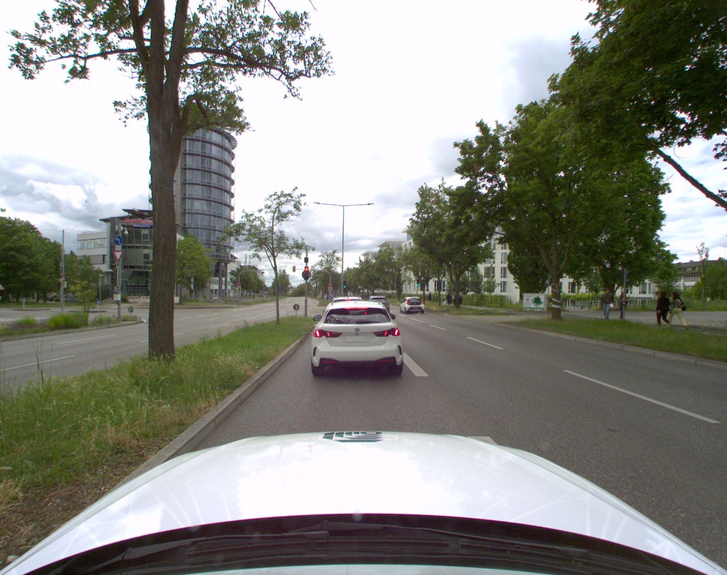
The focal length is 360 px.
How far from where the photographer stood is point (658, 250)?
32.1m

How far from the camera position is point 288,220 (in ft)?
53.9

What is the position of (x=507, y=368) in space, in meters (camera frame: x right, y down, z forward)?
(2.98, 1.67, 7.59)

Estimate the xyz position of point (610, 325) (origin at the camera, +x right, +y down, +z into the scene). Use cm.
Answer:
(1000, 153, 1508)

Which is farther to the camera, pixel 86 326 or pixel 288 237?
pixel 86 326

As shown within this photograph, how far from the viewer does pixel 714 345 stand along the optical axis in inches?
346

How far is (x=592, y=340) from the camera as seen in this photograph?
37.0 feet

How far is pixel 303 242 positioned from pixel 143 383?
38.2 ft

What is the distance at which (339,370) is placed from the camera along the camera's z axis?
21.3 ft

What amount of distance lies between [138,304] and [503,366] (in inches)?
2184

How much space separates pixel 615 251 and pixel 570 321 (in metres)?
19.5

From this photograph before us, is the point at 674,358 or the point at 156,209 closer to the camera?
the point at 156,209

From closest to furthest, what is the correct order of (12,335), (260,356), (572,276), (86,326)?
(260,356), (12,335), (86,326), (572,276)

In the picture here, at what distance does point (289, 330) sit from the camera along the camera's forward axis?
1314 cm

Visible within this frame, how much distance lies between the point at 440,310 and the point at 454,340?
1856 cm

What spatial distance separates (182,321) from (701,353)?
2575 centimetres

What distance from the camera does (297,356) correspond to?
9389 mm

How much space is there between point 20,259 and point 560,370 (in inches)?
2461

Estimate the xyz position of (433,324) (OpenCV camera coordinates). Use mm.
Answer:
(3616, 1965, 19109)

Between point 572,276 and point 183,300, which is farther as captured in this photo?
point 183,300

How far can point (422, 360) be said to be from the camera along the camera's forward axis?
866 cm

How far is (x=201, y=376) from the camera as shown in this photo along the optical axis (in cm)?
551

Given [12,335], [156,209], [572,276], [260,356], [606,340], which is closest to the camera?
[156,209]
